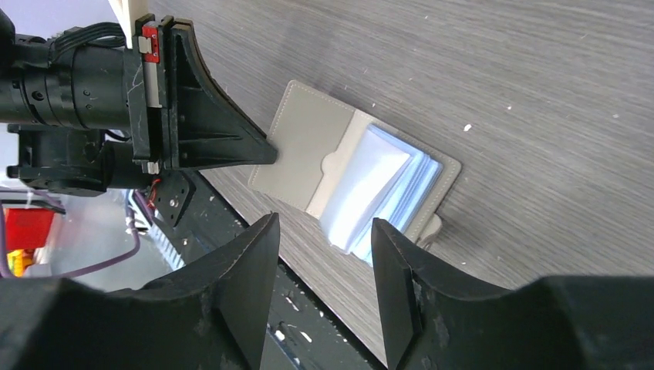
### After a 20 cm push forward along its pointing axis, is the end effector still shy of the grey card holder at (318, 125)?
no

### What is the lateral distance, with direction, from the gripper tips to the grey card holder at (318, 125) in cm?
left by 0.6 cm

